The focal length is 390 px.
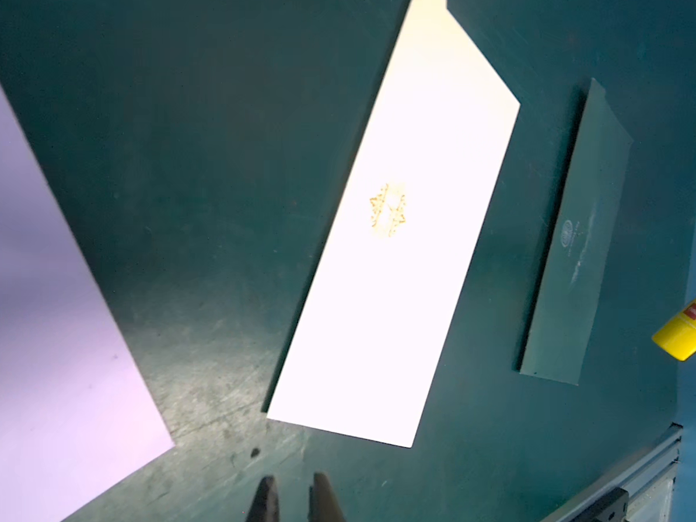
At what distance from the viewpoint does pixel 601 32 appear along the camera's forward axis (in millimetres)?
331

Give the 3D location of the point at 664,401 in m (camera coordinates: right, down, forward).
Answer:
(0.393, 0.165, 0.556)

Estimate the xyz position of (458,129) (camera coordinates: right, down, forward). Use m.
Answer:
(0.063, -0.071, 0.238)

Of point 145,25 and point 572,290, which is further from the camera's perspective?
point 572,290

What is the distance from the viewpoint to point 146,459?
146mm

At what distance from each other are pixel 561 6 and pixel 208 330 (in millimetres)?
310

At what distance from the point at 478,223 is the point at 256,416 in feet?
0.569

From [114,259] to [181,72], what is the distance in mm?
69

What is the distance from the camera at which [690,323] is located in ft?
1.126

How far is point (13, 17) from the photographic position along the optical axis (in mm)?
104

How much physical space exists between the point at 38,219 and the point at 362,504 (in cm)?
21.0

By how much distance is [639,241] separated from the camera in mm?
434

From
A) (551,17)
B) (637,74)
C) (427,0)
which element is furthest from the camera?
(637,74)

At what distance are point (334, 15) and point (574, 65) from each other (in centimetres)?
22.1

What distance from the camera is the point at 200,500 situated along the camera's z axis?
0.537 ft

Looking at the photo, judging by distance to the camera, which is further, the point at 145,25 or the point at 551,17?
the point at 551,17

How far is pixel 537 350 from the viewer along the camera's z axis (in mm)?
328

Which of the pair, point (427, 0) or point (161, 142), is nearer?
point (161, 142)

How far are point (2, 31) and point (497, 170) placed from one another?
25.7 cm

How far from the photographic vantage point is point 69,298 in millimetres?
122

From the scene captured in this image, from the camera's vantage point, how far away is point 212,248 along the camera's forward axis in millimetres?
152

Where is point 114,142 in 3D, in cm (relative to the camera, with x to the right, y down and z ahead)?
(-8.1, -3.8, 12.5)

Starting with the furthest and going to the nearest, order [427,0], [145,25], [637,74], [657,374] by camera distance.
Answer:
1. [657,374]
2. [637,74]
3. [427,0]
4. [145,25]
